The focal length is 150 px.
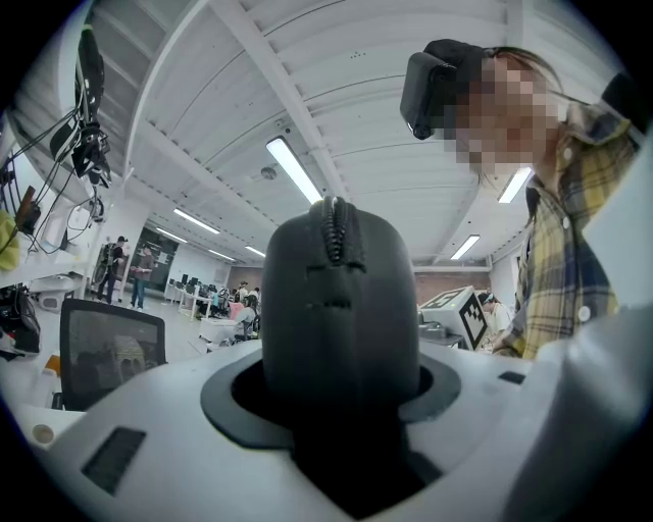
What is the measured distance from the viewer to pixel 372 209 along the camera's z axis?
9.372 ft

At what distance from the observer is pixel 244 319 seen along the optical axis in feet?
7.102

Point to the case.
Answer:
(340, 306)
